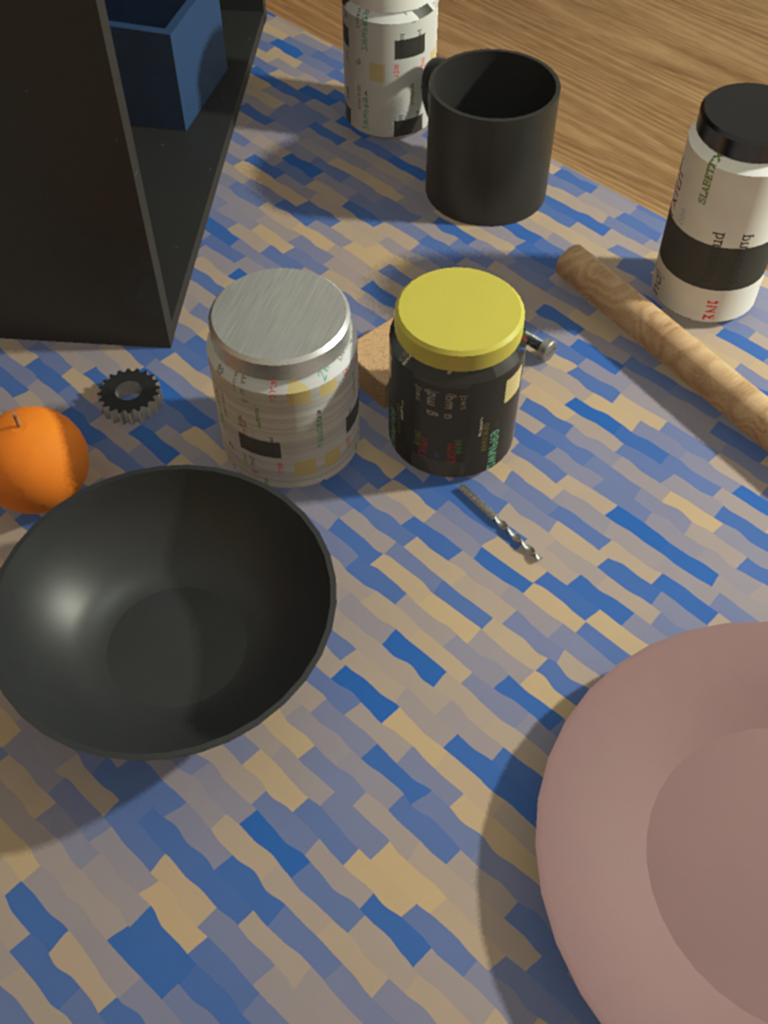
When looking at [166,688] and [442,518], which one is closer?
[166,688]

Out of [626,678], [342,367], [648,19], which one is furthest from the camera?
[648,19]

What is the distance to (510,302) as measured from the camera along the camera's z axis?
580 mm

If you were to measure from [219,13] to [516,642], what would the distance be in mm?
574

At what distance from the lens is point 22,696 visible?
1.660ft

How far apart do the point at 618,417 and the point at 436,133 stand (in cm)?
24.4

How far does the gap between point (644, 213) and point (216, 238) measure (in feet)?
1.024

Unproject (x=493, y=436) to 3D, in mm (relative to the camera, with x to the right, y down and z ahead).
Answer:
(62, -43, 613)

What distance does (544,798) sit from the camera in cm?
49.8

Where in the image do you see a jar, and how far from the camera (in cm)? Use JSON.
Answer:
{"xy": [455, 371], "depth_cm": 56.9}

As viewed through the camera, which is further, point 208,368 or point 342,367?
point 208,368

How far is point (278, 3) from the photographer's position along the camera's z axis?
7.587ft

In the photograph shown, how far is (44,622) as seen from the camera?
553mm

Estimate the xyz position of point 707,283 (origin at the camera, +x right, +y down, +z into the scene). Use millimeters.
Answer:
(206, -146, 688)

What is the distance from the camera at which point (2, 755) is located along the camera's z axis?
0.532 meters

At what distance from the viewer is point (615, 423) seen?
66.5 cm

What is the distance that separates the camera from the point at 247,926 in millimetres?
482

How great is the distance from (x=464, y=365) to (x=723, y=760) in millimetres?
236
